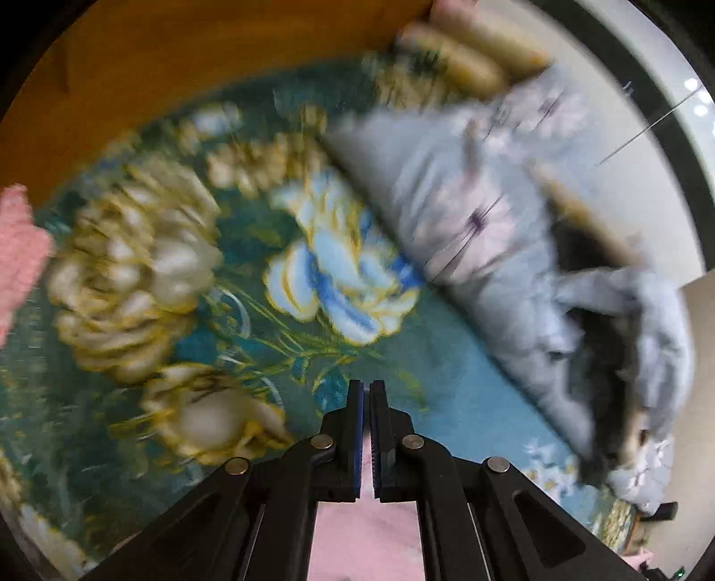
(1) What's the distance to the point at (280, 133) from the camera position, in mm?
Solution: About 299 millimetres.
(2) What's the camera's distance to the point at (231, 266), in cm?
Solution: About 23.6 centimetres.
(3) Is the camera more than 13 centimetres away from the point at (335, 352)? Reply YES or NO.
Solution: YES.
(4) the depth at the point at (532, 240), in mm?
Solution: About 315 millimetres.
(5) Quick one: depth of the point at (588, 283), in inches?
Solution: About 11.4 inches.
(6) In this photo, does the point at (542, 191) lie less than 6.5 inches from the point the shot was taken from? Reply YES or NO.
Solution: NO.
